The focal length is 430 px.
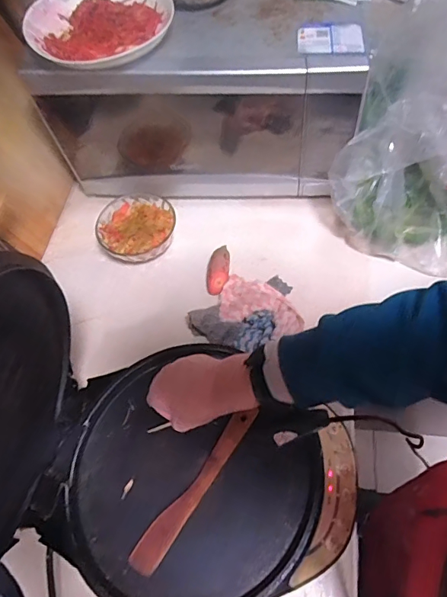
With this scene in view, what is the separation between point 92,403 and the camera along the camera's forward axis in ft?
1.780

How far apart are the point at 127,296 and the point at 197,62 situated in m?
0.362

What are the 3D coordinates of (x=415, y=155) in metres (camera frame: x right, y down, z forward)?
(0.258, -0.193, 0.541)

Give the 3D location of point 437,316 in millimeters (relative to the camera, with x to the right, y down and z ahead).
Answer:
(166, 13, 319)

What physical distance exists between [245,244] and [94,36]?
0.353m

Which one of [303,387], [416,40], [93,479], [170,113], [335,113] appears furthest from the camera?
[170,113]

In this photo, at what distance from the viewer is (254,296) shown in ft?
2.009

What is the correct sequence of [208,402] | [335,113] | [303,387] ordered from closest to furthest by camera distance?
1. [303,387]
2. [208,402]
3. [335,113]

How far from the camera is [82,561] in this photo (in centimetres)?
47.0

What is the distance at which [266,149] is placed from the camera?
0.647 m

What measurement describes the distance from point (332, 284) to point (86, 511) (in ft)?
1.453

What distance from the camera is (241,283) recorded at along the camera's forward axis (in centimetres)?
65.5

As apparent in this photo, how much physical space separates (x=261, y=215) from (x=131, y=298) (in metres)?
0.264

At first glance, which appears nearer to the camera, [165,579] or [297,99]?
[165,579]

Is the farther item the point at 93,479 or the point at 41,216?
the point at 41,216

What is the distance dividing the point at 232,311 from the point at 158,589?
0.324 metres

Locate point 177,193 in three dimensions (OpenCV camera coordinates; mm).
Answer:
(-78, -181, 731)

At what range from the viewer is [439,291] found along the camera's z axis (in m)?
0.326

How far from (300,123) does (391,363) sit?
1.267ft

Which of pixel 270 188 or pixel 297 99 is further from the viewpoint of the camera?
pixel 270 188

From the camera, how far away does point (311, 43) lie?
520mm

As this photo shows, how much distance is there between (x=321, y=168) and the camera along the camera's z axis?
0.667 metres

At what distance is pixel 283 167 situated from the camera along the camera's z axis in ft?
2.182
